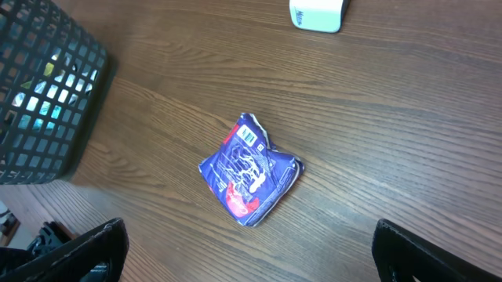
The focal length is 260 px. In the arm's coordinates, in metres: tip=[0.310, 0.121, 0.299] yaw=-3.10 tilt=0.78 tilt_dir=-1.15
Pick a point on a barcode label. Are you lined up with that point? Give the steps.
Barcode label: pixel (246, 134)
Going straight down, the gripper lands at: (321, 218)
Error right in the image ≈ -0.096 m
Error up in the image ≈ 0.122 m
Image right, in the arm's axes = (cos(yaw), sin(yaw)) = (cos(-3.10), sin(-3.10)) = (-0.999, -0.042)
Image up, in the arm's axes = (-sin(yaw), cos(yaw)) = (0.042, -0.999)
Move = error right · image right + error up · image up = -0.096 · (-0.999, -0.042) + 0.122 · (0.042, -0.999) = (0.101, -0.118) m
Target = tip + move = (0.310, 0.121) + (0.101, -0.118) = (0.411, 0.003) m
Length of the move = √(0.101² + (-0.118)²) = 0.155 m
Lined up (within 0.02 m)? 0.155 ≥ 0.02, so no
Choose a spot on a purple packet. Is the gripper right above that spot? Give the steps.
Purple packet: pixel (249, 172)
Going straight down, the gripper lands at: (321, 218)
Error right in the image ≈ -0.090 m
Error up in the image ≈ 0.063 m
Image right, in the arm's axes = (cos(yaw), sin(yaw)) = (cos(-3.10), sin(-3.10)) = (-0.999, -0.042)
Image up, in the arm's axes = (-sin(yaw), cos(yaw)) = (0.042, -0.999)
Move = error right · image right + error up · image up = -0.090 · (-0.999, -0.042) + 0.063 · (0.042, -0.999) = (0.093, -0.059) m
Target = tip + move = (0.310, 0.121) + (0.093, -0.059) = (0.403, 0.062) m
Length of the move = √(0.093² + (-0.059)²) = 0.110 m
Lined up (within 0.02 m)? 0.110 ≥ 0.02, so no
